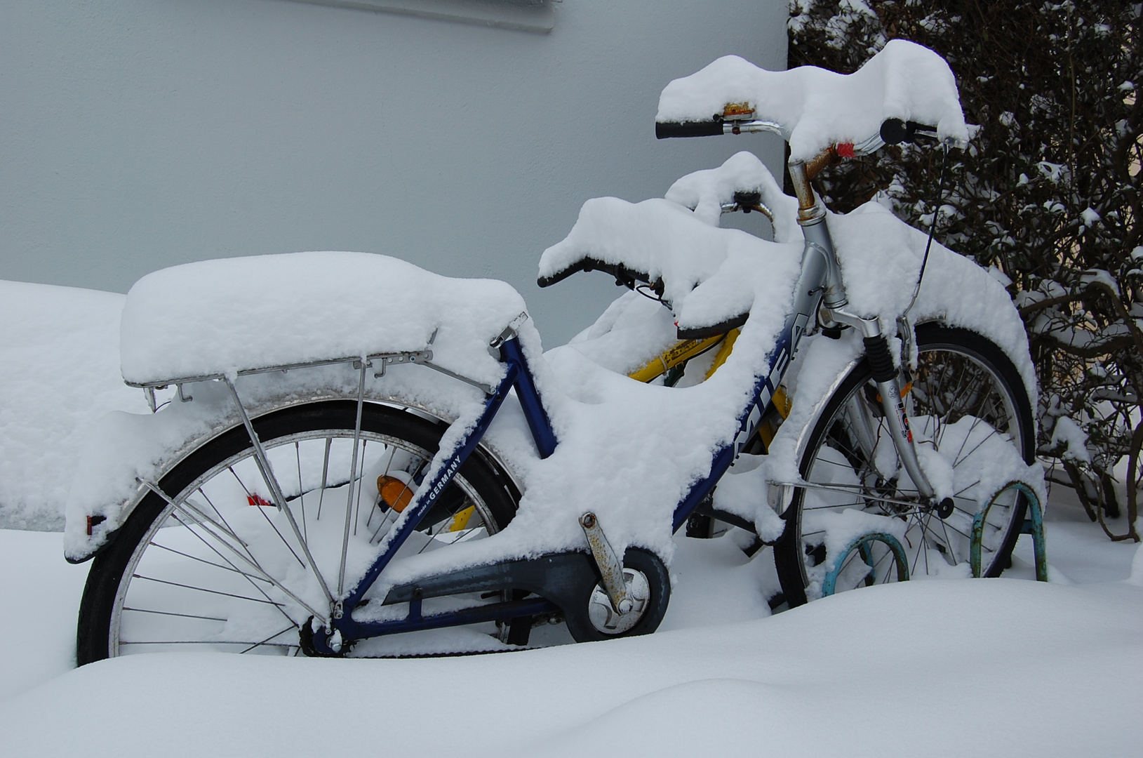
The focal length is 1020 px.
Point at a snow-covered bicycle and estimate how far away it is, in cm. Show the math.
Position in the image: (559, 454)
Opposite edges: (65, 536), (1012, 317)
Apparent span = sqrt((1012 - 65)^2 + (536 - 317)^2) = 972 px
Real span ≈ 162.4 cm
Depth = focal length * real span / apparent span = 1020 * 162.4 / 972 = 170.4 cm
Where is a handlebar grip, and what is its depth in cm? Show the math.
Position in the image: (687, 129)
Opposite edges: (655, 129), (721, 128)
Apparent span = sqrt((721 - 655)^2 + (129 - 128)^2) = 66 px
Real span ≈ 12.3 cm
Depth = focal length * real span / apparent span = 1020 * 12.3 / 66 = 190.1 cm
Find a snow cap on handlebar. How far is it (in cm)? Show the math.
Position in the image: (819, 100)
Opposite edges: (659, 104), (957, 92)
Apparent span = sqrt((957 - 659)^2 + (104 - 92)^2) = 298 px
Real span ≈ 51.9 cm
Depth = focal length * real span / apparent span = 1020 * 51.9 / 298 = 177.6 cm
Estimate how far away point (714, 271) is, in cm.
186.8
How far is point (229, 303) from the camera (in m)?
1.483
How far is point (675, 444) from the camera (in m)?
1.745
